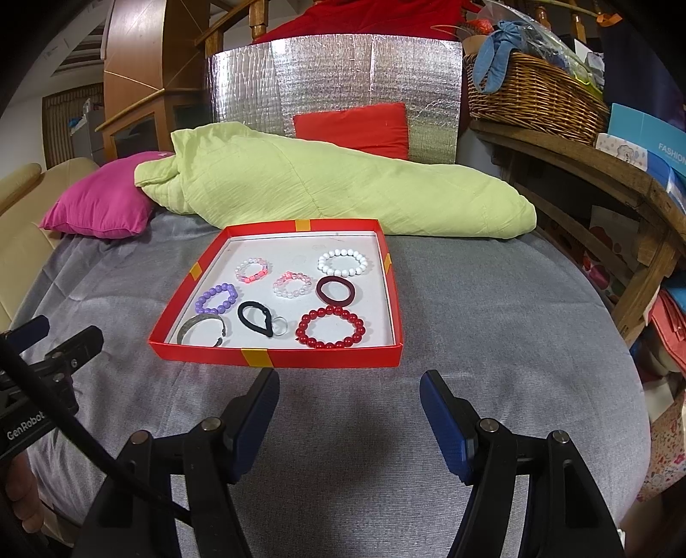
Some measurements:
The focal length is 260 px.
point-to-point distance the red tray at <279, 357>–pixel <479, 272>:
0.310 metres
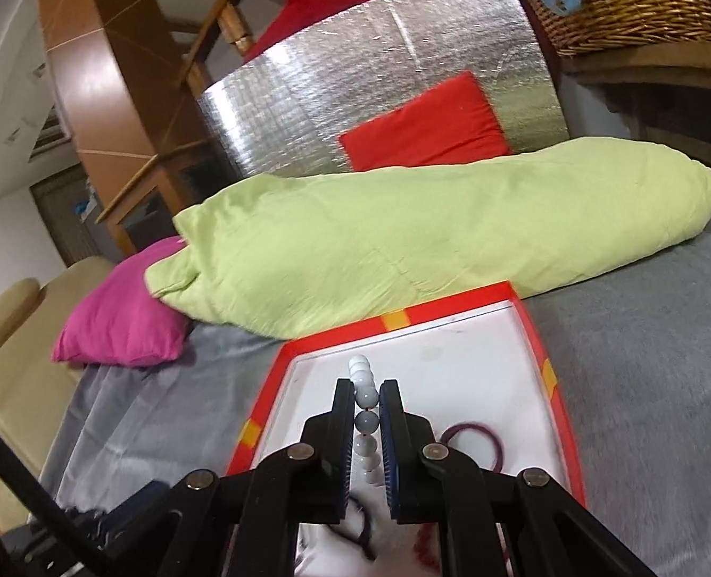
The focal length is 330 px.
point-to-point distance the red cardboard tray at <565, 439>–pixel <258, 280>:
0.375 metres
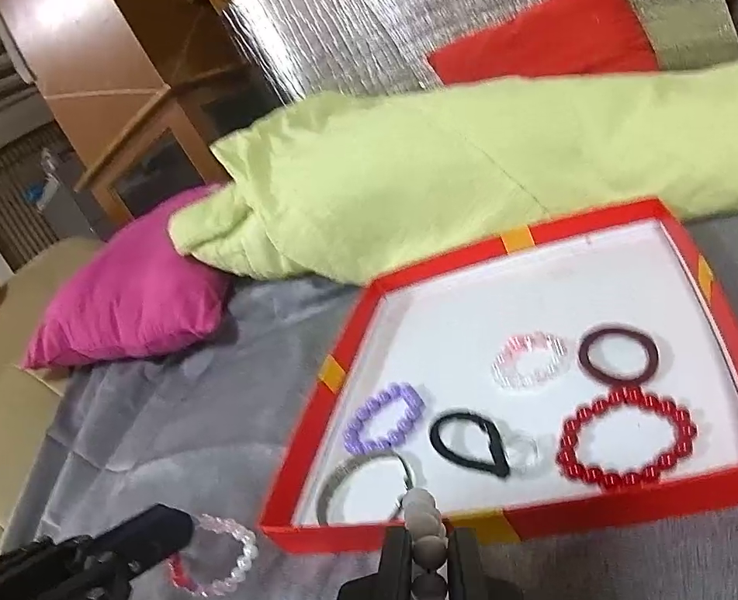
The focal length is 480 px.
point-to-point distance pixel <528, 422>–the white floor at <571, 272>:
0.152 metres
